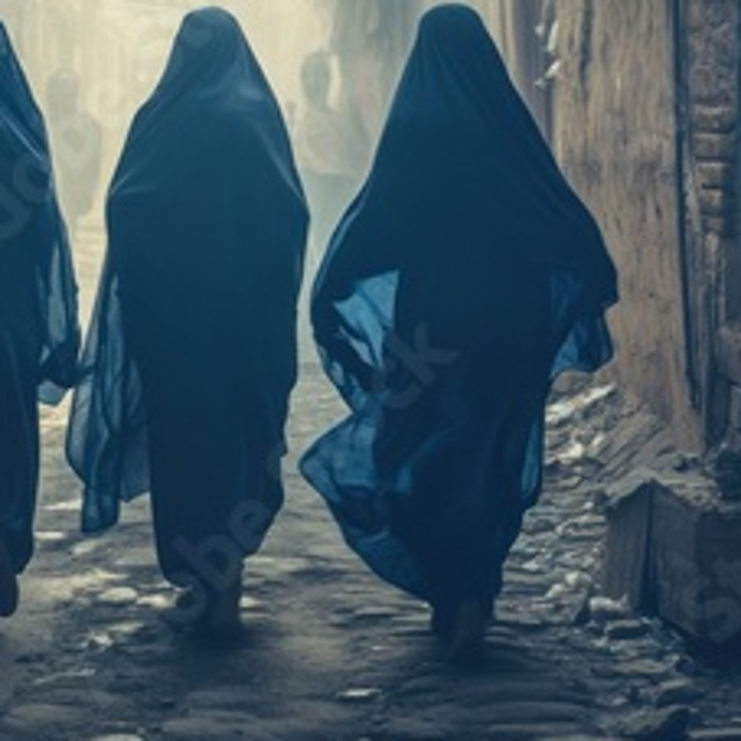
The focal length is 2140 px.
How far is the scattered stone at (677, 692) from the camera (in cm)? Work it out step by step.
Edge pixels: (653, 696), (702, 692)
Actual size ≈ 11.5 cm
Apparent size = √((702 - 653)² + (696 - 692)²) = 49 px
Distance from the camera = focal length × actual size / apparent size = 2140 × 11.5 / 49 = 502.2 cm
